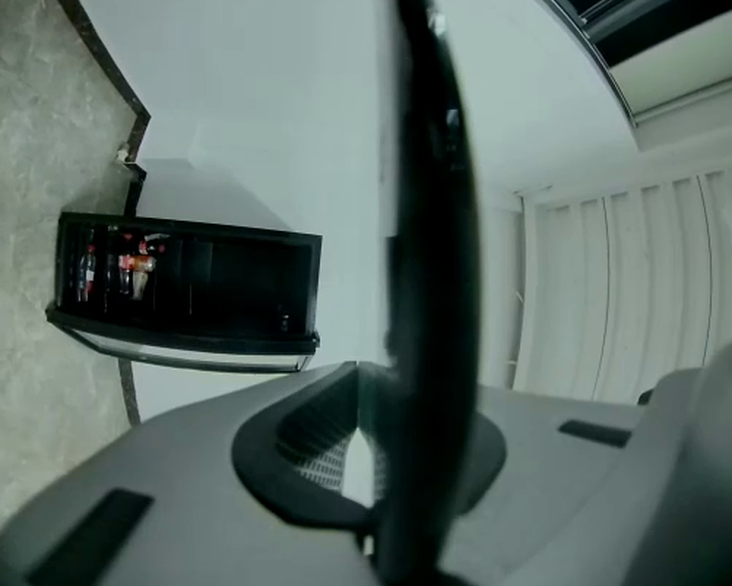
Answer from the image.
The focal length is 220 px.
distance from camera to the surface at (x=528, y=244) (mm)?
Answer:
1520 millimetres.
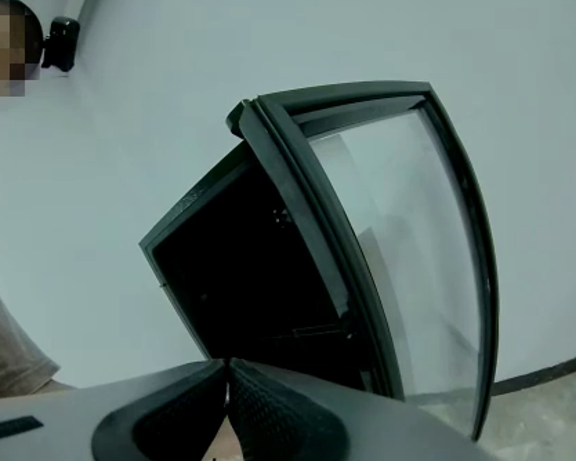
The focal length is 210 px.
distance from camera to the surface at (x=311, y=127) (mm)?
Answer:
190 millimetres.
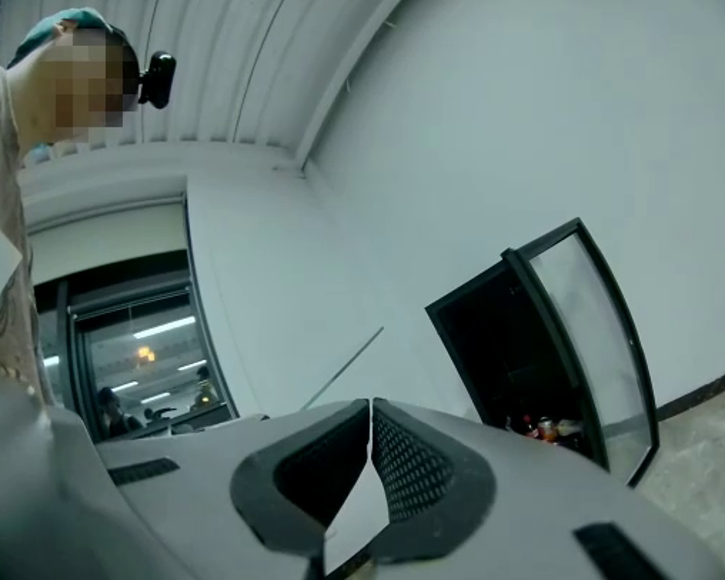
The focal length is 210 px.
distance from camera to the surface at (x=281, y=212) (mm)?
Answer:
1475 millimetres.
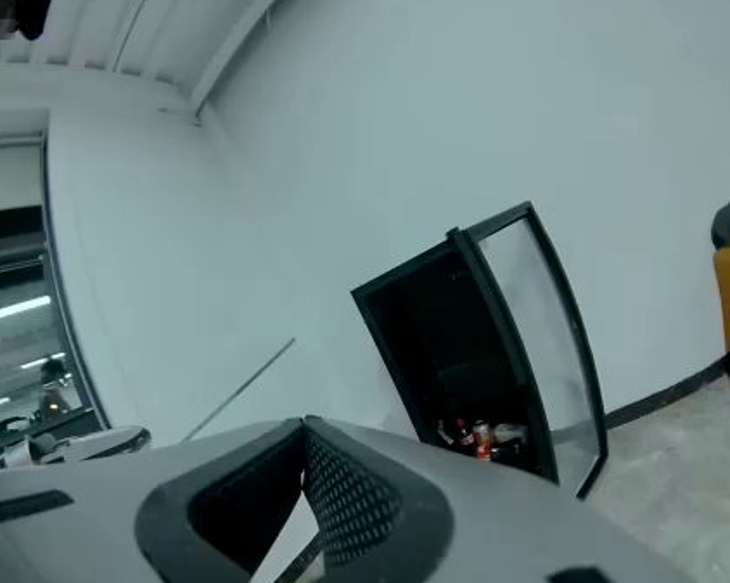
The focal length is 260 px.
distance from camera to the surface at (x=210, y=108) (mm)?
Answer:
1356 millimetres.
